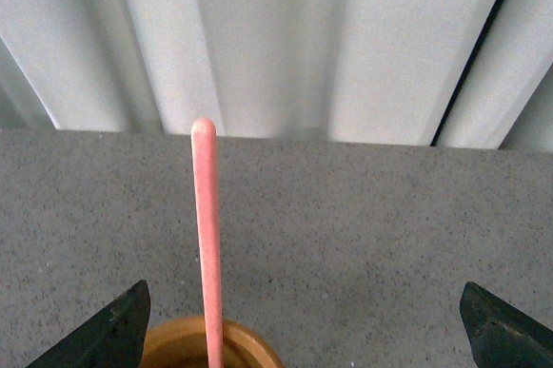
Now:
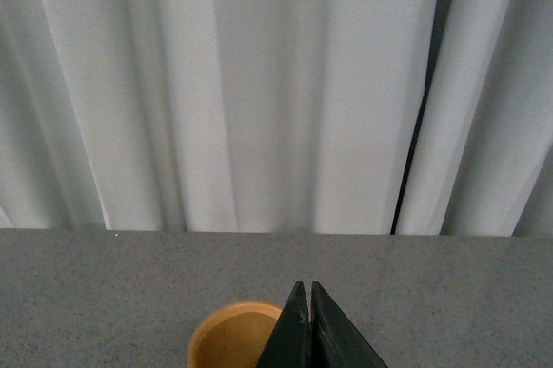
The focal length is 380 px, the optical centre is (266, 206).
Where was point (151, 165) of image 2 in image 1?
[98, 39]
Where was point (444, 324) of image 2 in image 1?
[494, 287]
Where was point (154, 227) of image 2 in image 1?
[116, 127]
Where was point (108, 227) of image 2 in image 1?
[56, 125]
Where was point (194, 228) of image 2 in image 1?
[167, 130]
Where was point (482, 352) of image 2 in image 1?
hidden
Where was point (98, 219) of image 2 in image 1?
[44, 112]
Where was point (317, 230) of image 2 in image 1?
[333, 137]
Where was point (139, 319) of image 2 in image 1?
[87, 262]
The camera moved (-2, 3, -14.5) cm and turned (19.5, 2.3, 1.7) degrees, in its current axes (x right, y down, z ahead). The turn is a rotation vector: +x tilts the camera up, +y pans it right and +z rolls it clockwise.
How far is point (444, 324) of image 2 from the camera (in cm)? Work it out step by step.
Same point in image 1: (494, 287)
Lens distortion: small
With the camera's turn undone = (494, 287) rotated by (-19.5, -2.3, -1.7) degrees = (508, 427)
Disparity in y = 427 - 324 = 103 px
Pixels from centre = 427 - 206 = 221 px
Depth = (focal length * move down - pixels from centre * move ahead) / disparity = (380 * 3 - 221 * (-14.5)) / 103 = (1140 - (-3204.5)) / 103 = 4344.5 / 103 = 42.2 cm
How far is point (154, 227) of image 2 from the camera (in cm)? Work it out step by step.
Same point in image 1: (116, 127)
Lens distortion: small
With the camera's turn undone = (116, 127) rotated by (-19.5, -2.3, -1.7) degrees = (99, 262)
Disparity in x = 99 - 154 = -55 px
Pixels from centre = 99 - 266 = -167 px
Depth = (focal length * move right - pixels from centre * move ahead) / disparity = (380 * (-2) - (-167) * (-14.5)) / (-55) = (-760 - 2421.5) / (-55) = -3181.5 / (-55) = 57.8 cm
